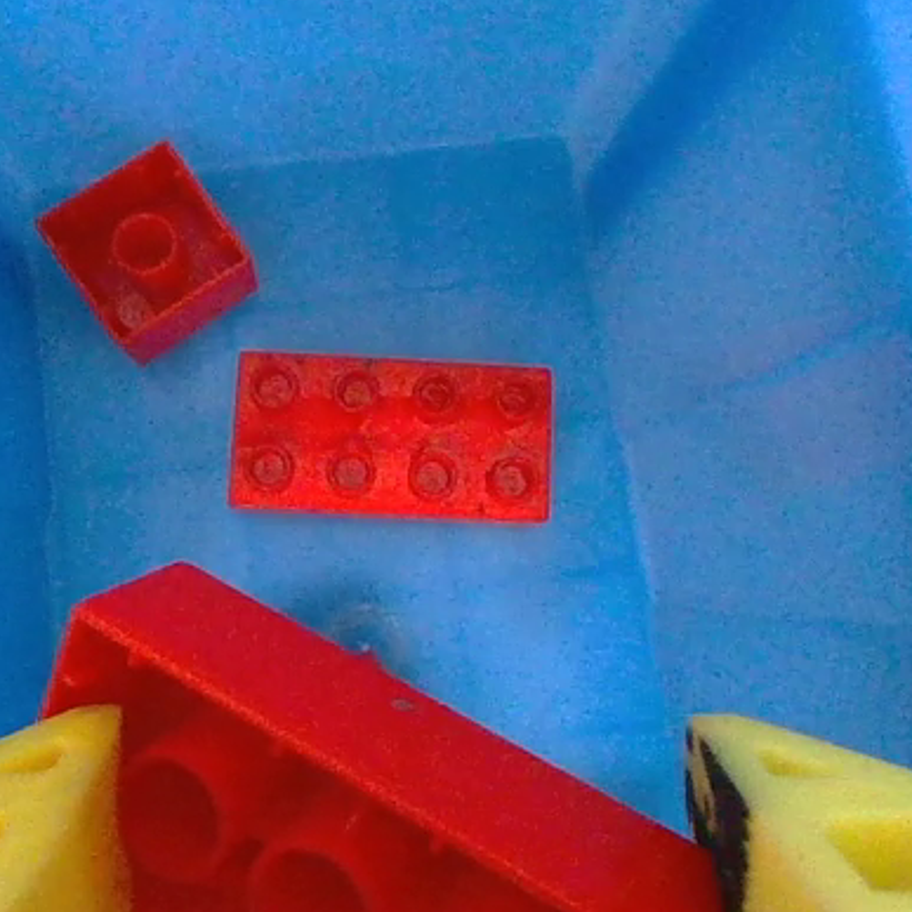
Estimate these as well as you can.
So which is further, the long red brick near (390, 816) or the flat red brick near (392, 437)?
the flat red brick
Measure the flat red brick near (392, 437) for me, longest side. Report lengths in inches.
2.5 in
Measure the width of the flat red brick near (392, 437) from the image. Report lengths in inches.
1.3 in
Taking depth into account, what's the distance between the flat red brick near (392, 437) and the long red brick near (390, 816) in inches?
4.3 in
